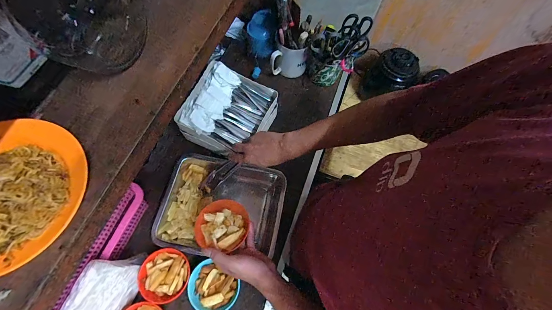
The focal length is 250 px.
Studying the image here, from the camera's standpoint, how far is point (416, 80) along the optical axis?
28.62 inches

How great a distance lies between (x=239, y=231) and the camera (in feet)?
1.818

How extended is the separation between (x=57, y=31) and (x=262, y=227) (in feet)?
1.906

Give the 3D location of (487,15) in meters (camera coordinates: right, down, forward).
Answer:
(0.532, -0.350, 0.620)

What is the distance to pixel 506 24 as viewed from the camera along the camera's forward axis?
0.621 meters

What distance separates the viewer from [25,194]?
0.310m

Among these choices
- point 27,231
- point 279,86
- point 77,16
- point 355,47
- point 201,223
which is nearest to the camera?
point 27,231

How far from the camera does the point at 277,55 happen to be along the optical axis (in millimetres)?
759

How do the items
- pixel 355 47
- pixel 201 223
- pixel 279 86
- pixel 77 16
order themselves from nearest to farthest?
1. pixel 77 16
2. pixel 201 223
3. pixel 355 47
4. pixel 279 86

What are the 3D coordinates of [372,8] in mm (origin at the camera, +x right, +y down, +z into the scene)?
(280, -426, 716)

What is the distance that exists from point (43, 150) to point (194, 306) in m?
0.406

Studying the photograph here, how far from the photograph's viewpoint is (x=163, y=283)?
21.86 inches

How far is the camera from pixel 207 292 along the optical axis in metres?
0.550

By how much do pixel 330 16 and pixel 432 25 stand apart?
0.951 feet

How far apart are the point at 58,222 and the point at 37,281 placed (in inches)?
2.97

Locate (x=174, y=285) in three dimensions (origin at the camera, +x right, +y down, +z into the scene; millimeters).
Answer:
(-230, 295, 558)

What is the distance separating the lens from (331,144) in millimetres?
508

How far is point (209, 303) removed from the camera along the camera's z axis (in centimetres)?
53.9

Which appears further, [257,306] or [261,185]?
[261,185]

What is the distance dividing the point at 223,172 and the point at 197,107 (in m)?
0.186

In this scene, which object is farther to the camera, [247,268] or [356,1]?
[356,1]

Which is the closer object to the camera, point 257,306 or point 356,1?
point 257,306

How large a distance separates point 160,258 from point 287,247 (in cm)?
30.4
